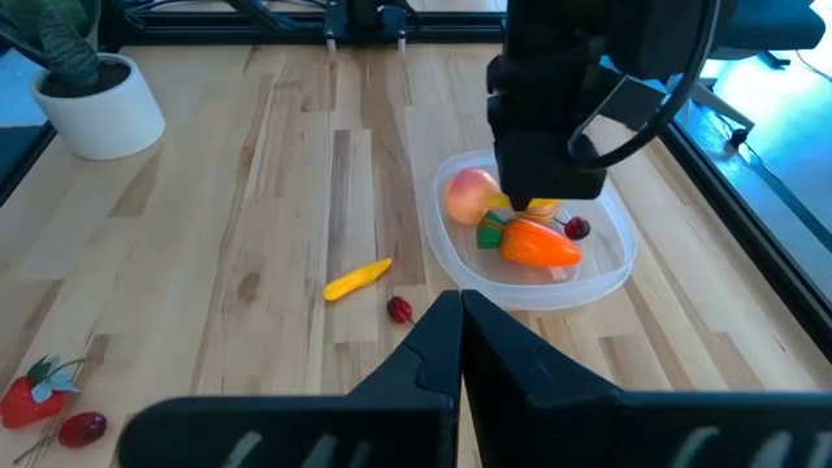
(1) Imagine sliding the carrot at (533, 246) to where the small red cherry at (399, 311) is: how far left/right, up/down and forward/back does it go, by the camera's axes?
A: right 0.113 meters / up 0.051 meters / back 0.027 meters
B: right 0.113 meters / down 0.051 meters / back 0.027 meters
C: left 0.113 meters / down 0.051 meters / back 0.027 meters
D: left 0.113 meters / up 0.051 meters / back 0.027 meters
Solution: C: left 0.113 meters / down 0.051 meters / back 0.027 meters
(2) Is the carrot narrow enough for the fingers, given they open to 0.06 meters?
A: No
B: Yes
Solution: B: Yes
